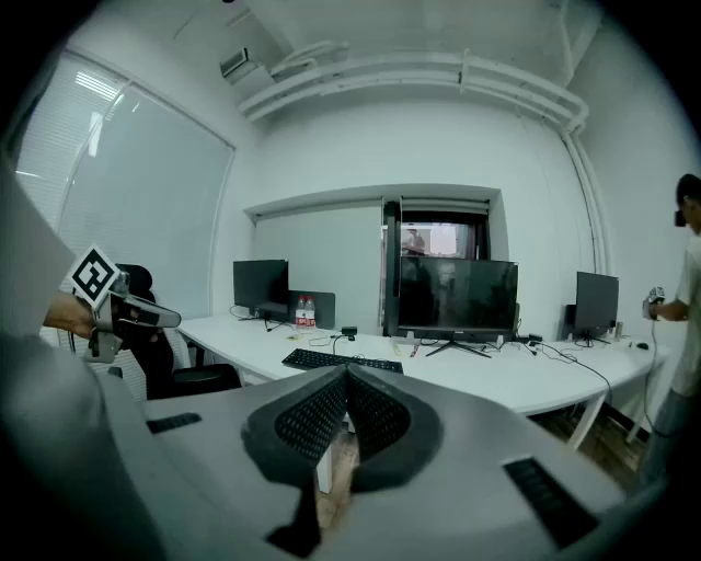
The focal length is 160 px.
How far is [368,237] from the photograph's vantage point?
1.192m

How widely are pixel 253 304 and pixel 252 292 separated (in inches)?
3.53

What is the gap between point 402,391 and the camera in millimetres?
72

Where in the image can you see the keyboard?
(340, 361)

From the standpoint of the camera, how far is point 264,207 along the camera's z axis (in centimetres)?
136.3

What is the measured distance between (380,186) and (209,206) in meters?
1.409

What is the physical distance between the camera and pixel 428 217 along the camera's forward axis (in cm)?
120.2

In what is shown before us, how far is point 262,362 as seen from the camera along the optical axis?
0.567 metres

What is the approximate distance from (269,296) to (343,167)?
42.88 inches

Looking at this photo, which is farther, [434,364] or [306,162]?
[306,162]

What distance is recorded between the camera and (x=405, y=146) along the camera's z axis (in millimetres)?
975

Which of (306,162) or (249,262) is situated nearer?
(249,262)

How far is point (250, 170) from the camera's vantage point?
1.361 meters

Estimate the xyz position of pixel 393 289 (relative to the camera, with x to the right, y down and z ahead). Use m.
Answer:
(0.325, 0.047, 1.216)

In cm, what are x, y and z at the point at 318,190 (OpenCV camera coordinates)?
(-24.7, -71.5, 115.4)

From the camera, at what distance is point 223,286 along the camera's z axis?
4.125ft

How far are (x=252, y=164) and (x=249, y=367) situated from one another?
1.890m

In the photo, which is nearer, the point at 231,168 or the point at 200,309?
the point at 200,309
